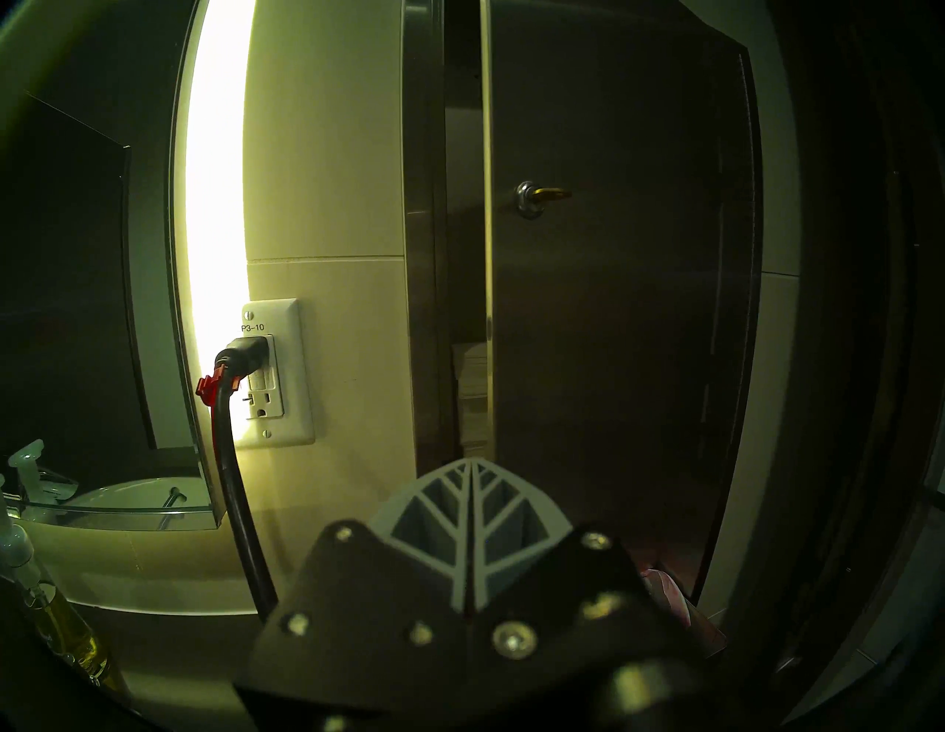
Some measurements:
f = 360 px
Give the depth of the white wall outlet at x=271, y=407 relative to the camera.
279 millimeters
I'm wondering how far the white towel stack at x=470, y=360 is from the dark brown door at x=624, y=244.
189 millimeters
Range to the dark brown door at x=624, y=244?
338 millimeters
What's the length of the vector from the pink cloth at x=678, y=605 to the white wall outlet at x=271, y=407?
643 millimeters
